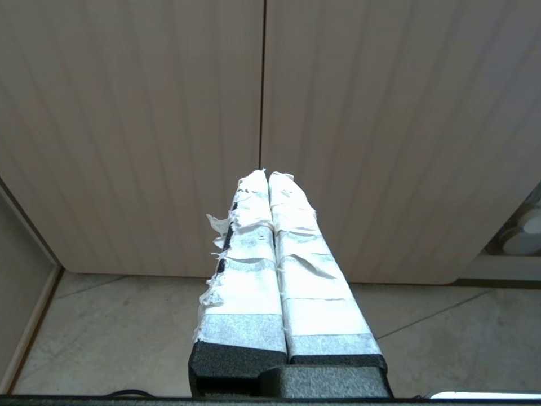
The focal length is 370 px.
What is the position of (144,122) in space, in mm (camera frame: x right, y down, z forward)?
(-170, -109, 482)

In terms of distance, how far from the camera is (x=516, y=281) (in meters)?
0.868

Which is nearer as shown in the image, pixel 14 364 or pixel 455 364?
pixel 14 364

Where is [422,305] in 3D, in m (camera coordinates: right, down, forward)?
(0.330, 0.225, 0.838)

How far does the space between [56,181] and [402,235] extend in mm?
599

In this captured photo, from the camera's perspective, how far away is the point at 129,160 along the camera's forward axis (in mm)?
535

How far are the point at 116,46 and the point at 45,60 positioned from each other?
0.091 metres

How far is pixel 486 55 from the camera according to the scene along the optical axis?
428 millimetres

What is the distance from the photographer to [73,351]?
0.718m

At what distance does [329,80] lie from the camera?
0.445 meters

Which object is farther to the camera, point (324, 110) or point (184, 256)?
point (184, 256)

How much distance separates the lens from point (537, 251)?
81.7 centimetres

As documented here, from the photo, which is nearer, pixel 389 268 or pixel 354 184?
pixel 354 184

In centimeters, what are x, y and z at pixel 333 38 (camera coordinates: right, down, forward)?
(6.6, -17.7, 40.7)

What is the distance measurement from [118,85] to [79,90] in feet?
0.175

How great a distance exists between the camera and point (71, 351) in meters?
0.716

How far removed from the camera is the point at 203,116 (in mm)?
478

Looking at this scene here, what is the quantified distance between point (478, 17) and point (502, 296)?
0.683 metres

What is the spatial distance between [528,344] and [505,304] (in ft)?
0.288

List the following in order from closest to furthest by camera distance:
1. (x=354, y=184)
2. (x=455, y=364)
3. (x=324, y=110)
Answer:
(x=324, y=110) → (x=354, y=184) → (x=455, y=364)

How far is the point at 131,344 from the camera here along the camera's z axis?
0.736 metres

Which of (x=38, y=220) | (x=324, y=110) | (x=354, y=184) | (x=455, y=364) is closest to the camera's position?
(x=324, y=110)

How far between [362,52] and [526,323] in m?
0.729
